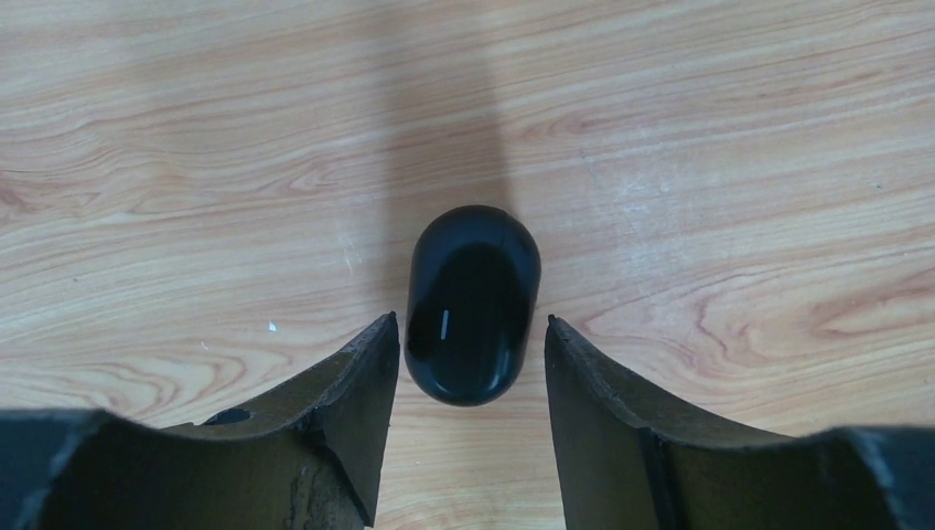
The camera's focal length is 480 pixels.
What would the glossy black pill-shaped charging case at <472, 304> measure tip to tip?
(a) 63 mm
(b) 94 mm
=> (a) 63 mm
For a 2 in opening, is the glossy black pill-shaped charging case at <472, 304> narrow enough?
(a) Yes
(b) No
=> (a) Yes
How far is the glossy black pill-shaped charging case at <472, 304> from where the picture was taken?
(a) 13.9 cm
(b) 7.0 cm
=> (a) 13.9 cm
